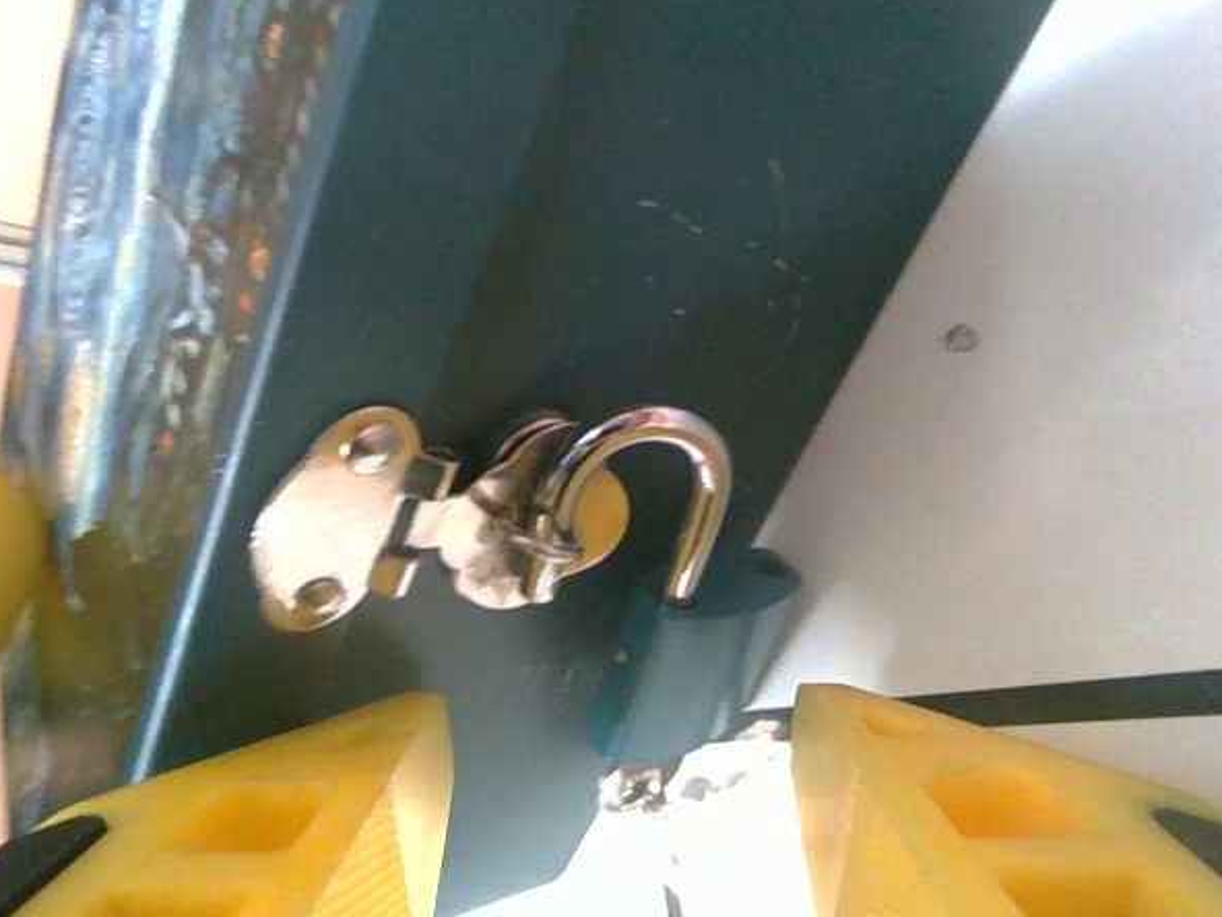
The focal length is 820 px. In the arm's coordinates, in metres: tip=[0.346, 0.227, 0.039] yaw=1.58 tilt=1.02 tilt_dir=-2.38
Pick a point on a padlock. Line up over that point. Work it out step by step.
Padlock: at (696, 639)
Going straight down, the gripper lands at: (717, 716)
Error right in the picture ≈ 0.003 m
Error up in the picture ≈ 0.010 m
Picture right, in the arm's axes = (cos(yaw), sin(yaw)) = (cos(1.58), sin(1.58)) = (-0.009, 1.000)
Picture up, in the arm's axes = (-sin(yaw), cos(yaw)) = (-1.000, -0.009)
Move = error right × picture right + error up × picture up = 0.003 × (-0.009, 1.000) + 0.010 × (-1.000, -0.009) = (-0.010, 0.003) m
Goal = tip + move = (0.346, 0.227) + (-0.010, 0.003) = (0.336, 0.230) m
Distance to move = √((-0.010)² + 0.003²) = 0.010 m
Lined up already (within 0.02 m)? 0.010 < 0.02, so yes
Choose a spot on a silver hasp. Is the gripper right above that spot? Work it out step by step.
Silver hasp: at (358, 515)
Going straight down, the gripper lands at: (717, 716)
Error right in the picture ≈ 0.005 m (measured in the arm's xy plane; from this camera angle, the point appears left of the landing spot)
Error up in the picture ≈ 0.022 m
Picture right, in the arm's axes = (cos(yaw), sin(yaw)) = (cos(1.58), sin(1.58)) = (-0.009, 1.000)
Picture up, in the arm's axes = (-sin(yaw), cos(yaw)) = (-1.000, -0.009)
Move = error right × picture right + error up × picture up = 0.005 × (-0.009, 1.000) + 0.022 × (-1.000, -0.009) = (-0.022, 0.005) m
Goal = tip + move = (0.346, 0.227) + (-0.022, 0.005) = (0.324, 0.232) m
Distance to move = √((-0.022)² + 0.005²) = 0.023 m
Lined up (within 0.02 m)? 0.023 ≥ 0.02, so no
